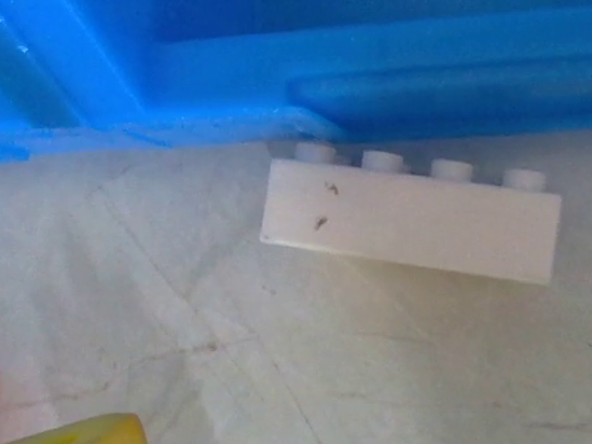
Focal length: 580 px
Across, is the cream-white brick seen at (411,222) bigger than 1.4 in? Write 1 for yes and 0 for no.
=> 0
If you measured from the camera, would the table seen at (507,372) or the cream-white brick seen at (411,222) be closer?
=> Between the table seen at (507,372) and the cream-white brick seen at (411,222), the one that comes first in depth is the cream-white brick.
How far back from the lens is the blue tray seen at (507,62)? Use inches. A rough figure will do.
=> The blue tray seen at (507,62) lies at roughly 4 in from the camera.
